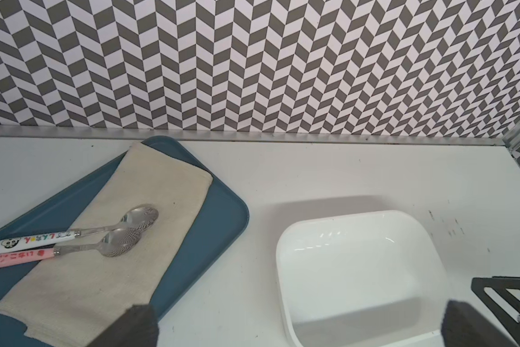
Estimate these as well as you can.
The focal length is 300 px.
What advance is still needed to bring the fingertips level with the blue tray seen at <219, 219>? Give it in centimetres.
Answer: 30.4 centimetres
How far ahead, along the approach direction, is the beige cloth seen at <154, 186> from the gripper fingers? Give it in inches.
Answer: 12.1 inches
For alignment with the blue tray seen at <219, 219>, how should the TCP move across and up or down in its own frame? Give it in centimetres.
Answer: left 8.4 centimetres / down 24.6 centimetres
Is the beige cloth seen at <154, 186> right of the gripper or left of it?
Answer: left
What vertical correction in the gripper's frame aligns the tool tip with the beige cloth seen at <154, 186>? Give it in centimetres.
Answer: down 18.9 centimetres
